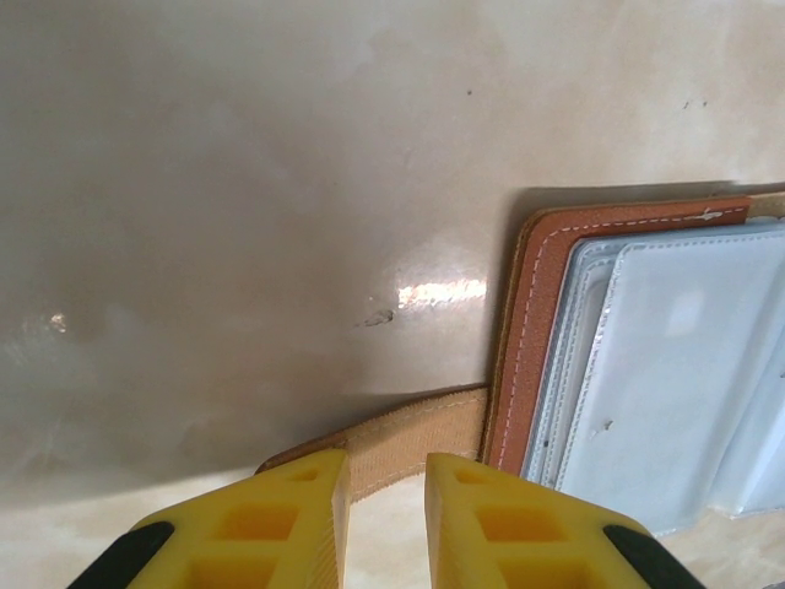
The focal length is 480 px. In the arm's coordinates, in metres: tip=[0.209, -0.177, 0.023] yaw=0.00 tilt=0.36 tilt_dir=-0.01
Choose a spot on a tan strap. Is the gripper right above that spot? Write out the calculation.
Tan strap: at (411, 435)
Going straight down, the gripper lands at: (369, 436)
Offset right in the image ≈ 0.010 m
Offset up in the image ≈ -0.002 m
Image right, in the arm's axes = (cos(yaw), sin(yaw)) = (cos(0.00), sin(0.00)) = (1.000, 0.000)
Image up, in the arm's axes = (-sin(yaw), cos(yaw)) = (0.000, 1.000)
Move = offset right * image right + offset up * image up = 0.010 * (1.000, 0.000) + (-0.002) * (0.000, 1.000) = (0.010, -0.002) m
New position = tip + move = (0.209, -0.177) + (0.010, -0.002) = (0.219, -0.179) m
Distance to move = sqrt(0.010^2 + (-0.002)^2) = 0.010 m
Lined up (within 0.02 m)? 0.010 < 0.02, so yes
